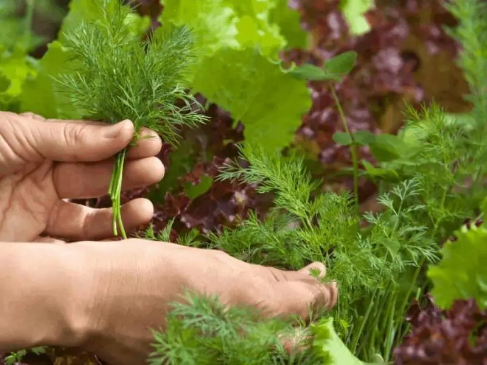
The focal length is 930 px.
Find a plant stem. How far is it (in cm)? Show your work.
Pixel: (352, 145)
Opposite edges: (330, 84), (357, 212)
Size in pixels = √((357 − 330)² + (212 − 84)²) = 131 px
Physical size ≈ 8.5 cm
Distance from the camera = focal length × physical size ÷ size in pixels = 930 × 8.5 ÷ 131 = 60.3 cm
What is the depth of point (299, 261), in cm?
54.0
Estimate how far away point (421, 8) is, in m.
0.79
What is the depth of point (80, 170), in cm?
55.7
